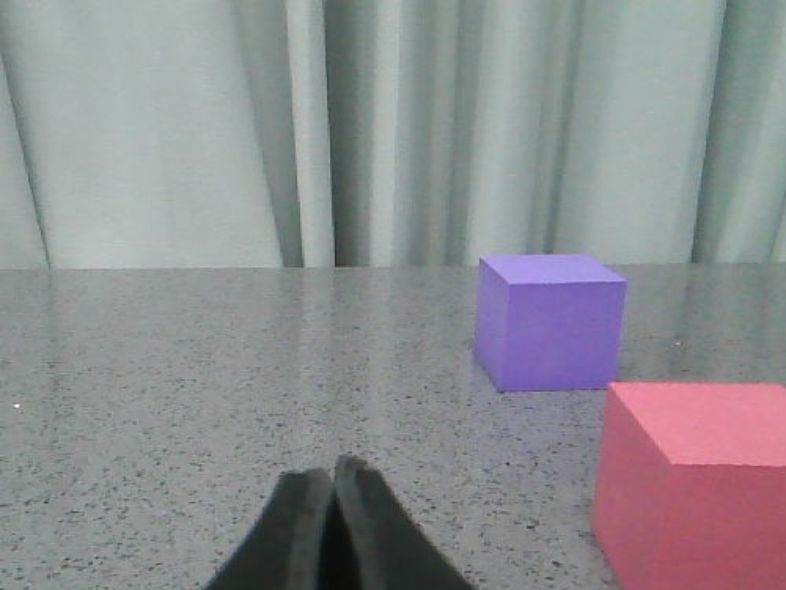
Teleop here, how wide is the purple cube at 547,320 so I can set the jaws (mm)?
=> 79 mm
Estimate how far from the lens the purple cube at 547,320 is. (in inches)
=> 15.5 in
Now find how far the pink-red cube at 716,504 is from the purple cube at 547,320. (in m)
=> 0.184 m
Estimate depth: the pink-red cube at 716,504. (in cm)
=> 21.9 cm
